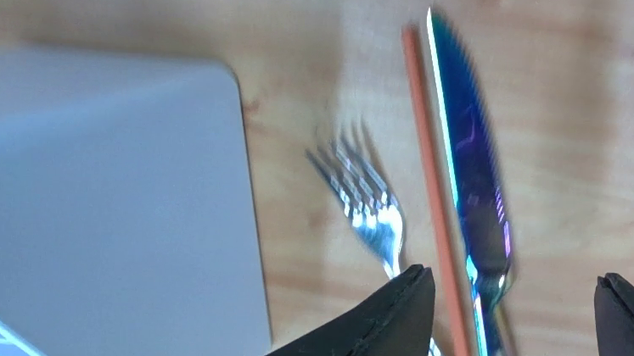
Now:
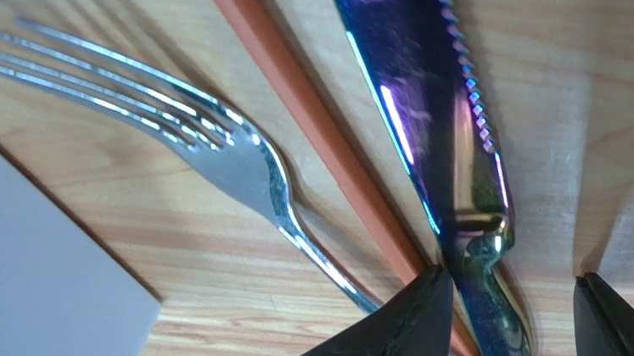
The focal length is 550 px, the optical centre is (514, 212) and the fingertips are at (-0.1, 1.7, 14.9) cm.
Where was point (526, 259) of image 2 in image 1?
[521, 306]
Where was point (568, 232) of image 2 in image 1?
[544, 286]
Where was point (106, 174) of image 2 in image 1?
[299, 232]
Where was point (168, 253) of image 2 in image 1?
[302, 297]
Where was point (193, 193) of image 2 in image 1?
[342, 248]
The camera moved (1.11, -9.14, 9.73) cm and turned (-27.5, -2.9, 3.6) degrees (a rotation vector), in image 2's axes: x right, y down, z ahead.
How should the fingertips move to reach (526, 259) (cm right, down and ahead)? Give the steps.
Match in image 1: (521, 306)
Lens distortion: small
With the camera's turn undone = (521, 306) rotated by (27.5, 2.9, -3.6) degrees = (548, 34)
Disparity in y = 34 - 259 = -225 px
Pixels from centre = 34 - 212 = -178 px
Depth = (focal length × move down - pixels from centre × move ahead) / disparity = (550 × (-9.14) - (-178) × 9.73) / (-225) = (-5027 - (-1731.94)) / (-225) = -3295.06 / (-225) = 14.6 cm
Right of the camera = (x - centre x) × depth / focal length = (526 - 514) × 14.6 / 550 = 0.3 cm
Down from the camera = (y - centre y) × depth / focal length = (259 - 212) × 14.6 / 550 = 1.2 cm
From the fingertips = (right, down, depth) - fingertips = (0.3, 1.2, 14.6) - (-0.1, 1.7, 14.9) = (0.4, -0.5, -0.3) cm
Between the fingers? yes
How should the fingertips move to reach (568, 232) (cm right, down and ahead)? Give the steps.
Match in image 1: (544, 286)
Lens distortion: small
With the camera's turn undone = (544, 286) rotated by (27.5, 2.9, -3.6) degrees = (571, 10)
Disparity in y = 10 - 232 = -222 px
Pixels from centre = 10 - 212 = -202 px
Depth = (focal length × move down - pixels from centre × move ahead) / disparity = (550 × (-9.14) - (-202) × 9.73) / (-222) = (-5027 - (-1965.46)) / (-222) = -3061.54 / (-222) = 13.8 cm
Right of the camera = (x - centre x) × depth / focal length = (568 - 514) × 13.8 / 550 = 1.4 cm
Down from the camera = (y - centre y) × depth / focal length = (232 - 212) × 13.8 / 550 = 0.5 cm
From the fingertips = (right, down, depth) - fingertips = (1.4, 0.5, 13.8) - (-0.1, 1.7, 14.9) = (1.5, -1.2, -1.1) cm
Between the fingers? maybe
